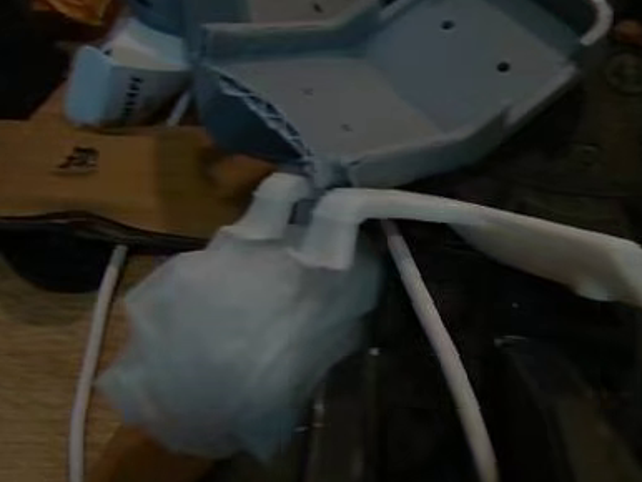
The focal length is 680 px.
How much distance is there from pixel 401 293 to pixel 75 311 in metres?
0.11

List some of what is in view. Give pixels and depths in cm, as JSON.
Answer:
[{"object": "white wad", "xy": [228, 343], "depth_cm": 9.1}]

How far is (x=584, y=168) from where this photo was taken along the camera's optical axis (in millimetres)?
129

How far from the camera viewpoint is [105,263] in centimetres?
18.3

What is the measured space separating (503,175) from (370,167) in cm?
3.0

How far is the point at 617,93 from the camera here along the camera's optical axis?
0.14m

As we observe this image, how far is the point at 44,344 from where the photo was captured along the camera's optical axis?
17.0cm

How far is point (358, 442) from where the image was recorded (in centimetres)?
7.3

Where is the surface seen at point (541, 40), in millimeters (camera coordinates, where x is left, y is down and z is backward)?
(-47, -42, -140)

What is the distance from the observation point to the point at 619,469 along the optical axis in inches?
2.72

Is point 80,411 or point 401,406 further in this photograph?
point 80,411

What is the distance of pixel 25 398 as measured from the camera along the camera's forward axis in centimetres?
15.9

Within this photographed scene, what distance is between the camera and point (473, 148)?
12.1 cm

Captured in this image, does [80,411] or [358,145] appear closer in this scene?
[358,145]

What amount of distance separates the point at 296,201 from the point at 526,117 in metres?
0.06

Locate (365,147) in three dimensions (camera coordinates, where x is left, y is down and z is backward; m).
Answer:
(-0.007, -0.015, -0.110)
